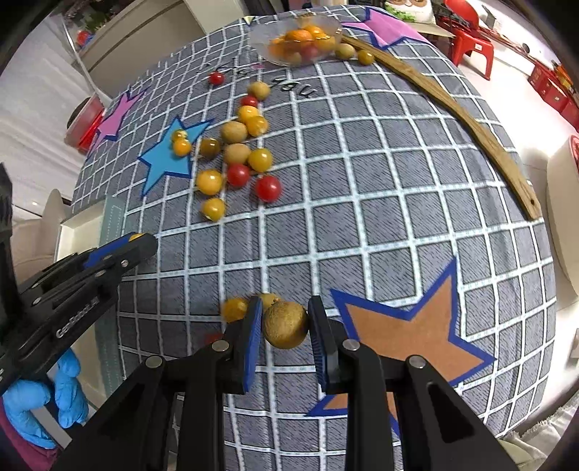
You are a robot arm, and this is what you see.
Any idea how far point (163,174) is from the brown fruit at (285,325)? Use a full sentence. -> A straight line from point (163,174) to the brown fruit at (285,325) would be 0.232 m long.
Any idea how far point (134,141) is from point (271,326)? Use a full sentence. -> A straight line from point (134,141) to point (271,326) would be 0.363 m long.
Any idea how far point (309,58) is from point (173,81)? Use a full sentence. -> A straight line from point (309,58) to point (173,81) would be 0.278 m long.
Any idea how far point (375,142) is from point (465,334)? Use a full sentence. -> A straight line from point (375,142) to point (465,334) would be 0.183 m long.
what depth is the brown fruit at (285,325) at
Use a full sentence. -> In this image, the depth of the brown fruit at (285,325) is roughly 0.103 m.
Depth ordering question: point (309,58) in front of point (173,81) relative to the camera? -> Yes
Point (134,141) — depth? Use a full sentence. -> Measured from the camera, point (134,141) is 0.275 m away.
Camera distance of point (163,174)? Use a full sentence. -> The depth of point (163,174) is 0.231 m.
